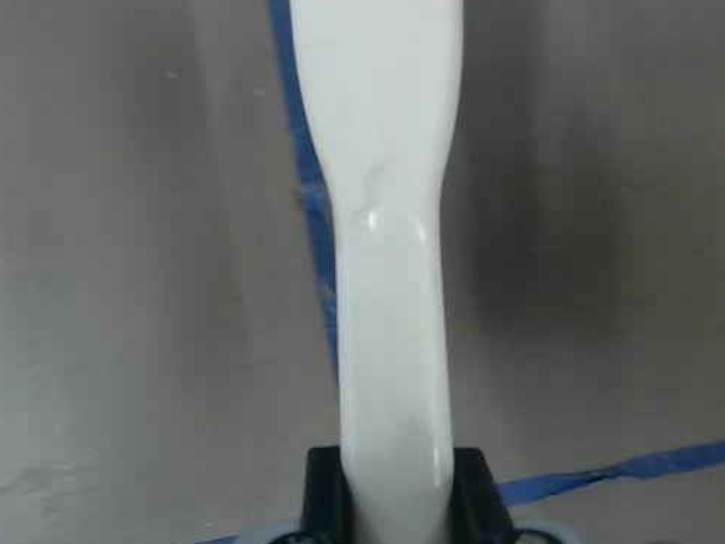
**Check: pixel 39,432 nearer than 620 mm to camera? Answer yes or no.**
Yes.

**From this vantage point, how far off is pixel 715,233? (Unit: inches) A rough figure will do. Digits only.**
11

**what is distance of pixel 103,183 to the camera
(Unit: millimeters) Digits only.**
265

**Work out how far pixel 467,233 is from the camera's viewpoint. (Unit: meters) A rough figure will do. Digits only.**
0.28

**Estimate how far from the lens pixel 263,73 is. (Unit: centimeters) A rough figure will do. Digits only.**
27

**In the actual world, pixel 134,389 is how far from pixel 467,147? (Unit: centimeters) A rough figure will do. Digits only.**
16

